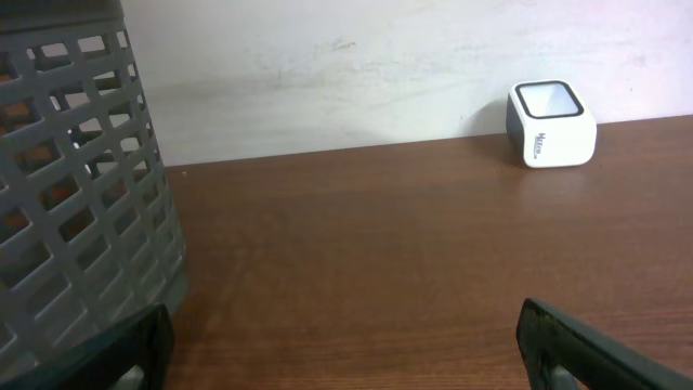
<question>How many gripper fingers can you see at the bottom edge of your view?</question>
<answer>Two</answer>
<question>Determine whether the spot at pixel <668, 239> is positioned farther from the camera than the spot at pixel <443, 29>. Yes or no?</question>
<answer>no</answer>
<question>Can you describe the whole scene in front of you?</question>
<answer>A dark brown wooden surface stands against a scuffed white wall. On the left is a grey basket with a grid of openings, and near the wall on the right sits a small white cube-like object with a dark-rimmed square on top. Two dark gripper fingers reach in from the bottom of the view.</answer>
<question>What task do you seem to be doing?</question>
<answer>Unclear; possibly moving an item to or from the basket</answer>
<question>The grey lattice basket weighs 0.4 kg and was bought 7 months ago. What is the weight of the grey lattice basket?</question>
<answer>0.4 kg</answer>
